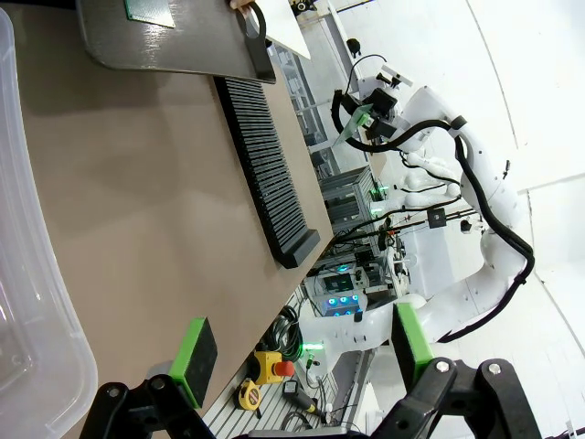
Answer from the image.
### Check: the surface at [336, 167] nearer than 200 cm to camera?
No.

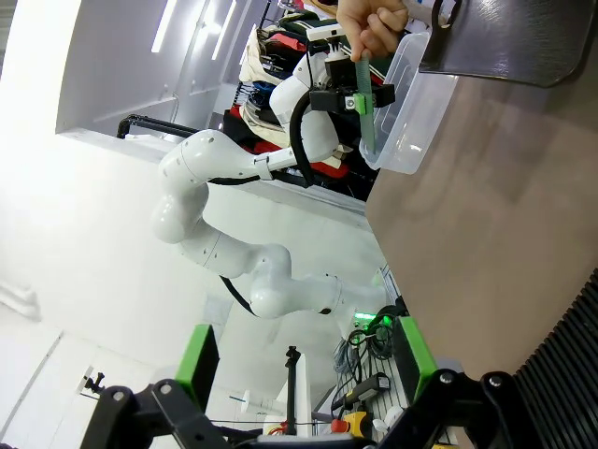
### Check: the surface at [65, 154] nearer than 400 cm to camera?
Yes.

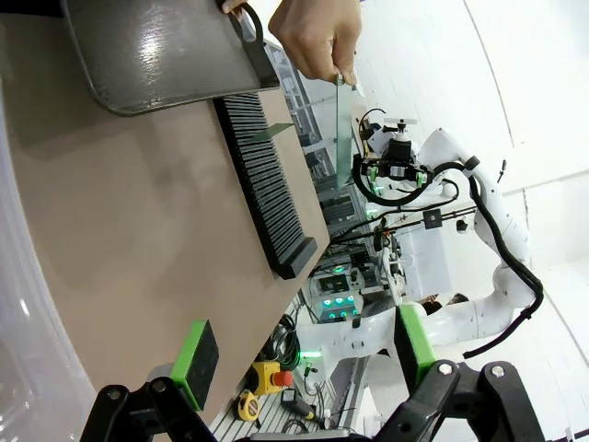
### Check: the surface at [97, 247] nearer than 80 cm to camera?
Yes.

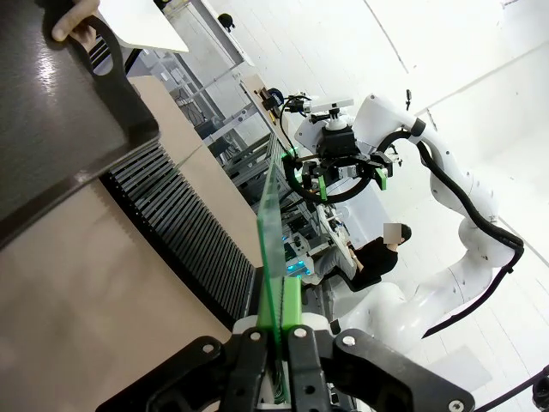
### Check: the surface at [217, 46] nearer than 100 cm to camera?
No.

